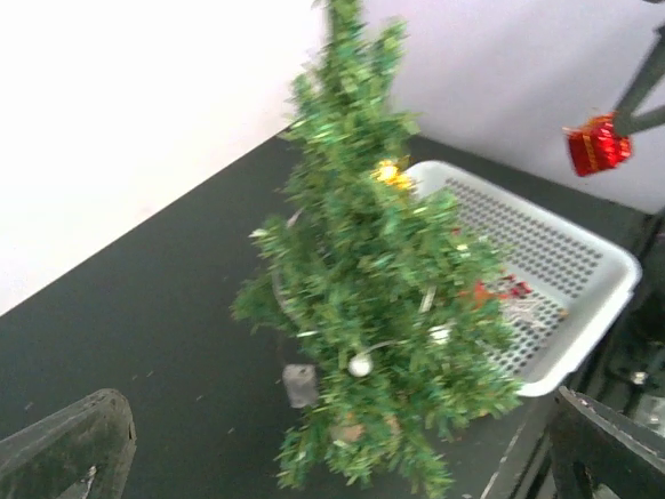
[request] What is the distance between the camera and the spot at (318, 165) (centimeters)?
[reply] 25.8 centimeters
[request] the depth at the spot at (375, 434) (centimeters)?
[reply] 31.6 centimeters
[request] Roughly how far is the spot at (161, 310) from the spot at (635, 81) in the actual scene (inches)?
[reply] 25.1 inches
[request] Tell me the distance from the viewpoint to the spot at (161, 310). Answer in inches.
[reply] 26.8 inches
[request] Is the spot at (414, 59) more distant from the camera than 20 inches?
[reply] Yes
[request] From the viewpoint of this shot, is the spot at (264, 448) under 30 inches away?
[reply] Yes
